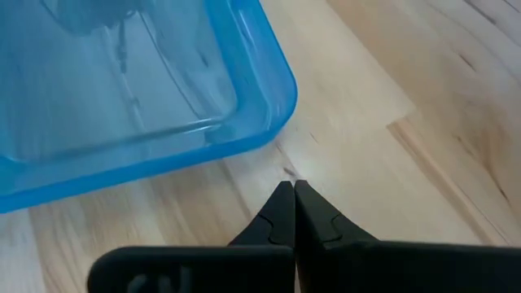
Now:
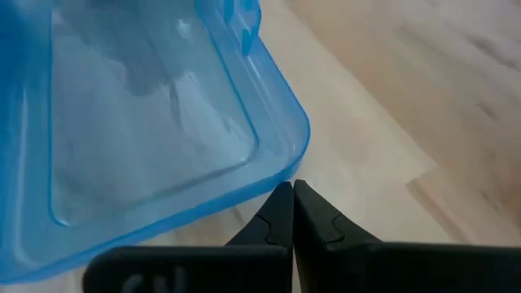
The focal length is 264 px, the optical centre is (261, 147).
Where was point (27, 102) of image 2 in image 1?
out of view
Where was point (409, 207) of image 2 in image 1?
[388, 148]
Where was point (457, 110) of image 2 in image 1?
[438, 56]
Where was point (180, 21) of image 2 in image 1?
out of view
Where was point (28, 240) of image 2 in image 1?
out of view
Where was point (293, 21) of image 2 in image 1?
out of view
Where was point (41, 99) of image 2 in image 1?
out of view
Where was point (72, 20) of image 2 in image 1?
out of view
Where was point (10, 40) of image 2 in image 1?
out of view
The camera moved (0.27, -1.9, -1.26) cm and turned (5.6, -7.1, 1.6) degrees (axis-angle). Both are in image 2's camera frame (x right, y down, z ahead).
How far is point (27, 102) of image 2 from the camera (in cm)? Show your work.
In image 1: out of view, so can't triangulate
Depth ≈ 16.9 cm
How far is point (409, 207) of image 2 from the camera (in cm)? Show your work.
In image 1: (388, 148)
Lens distortion: small
Corrected for the turn = (388, 148) rotated by (-5.6, 7.1, -1.6) degrees = (432, 171)
Disparity in y = 171 - 207 = -36 px
Pixels from centre = 171 - 147 = 24 px
Depth = (focal length × move down - pixels from centre × move ahead) / disparity = (264 × (-1.9) - 24 × (-1.26)) / (-36) = (-501.6 - (-30.24)) / (-36) = -471.36 / (-36) = 13.1 cm
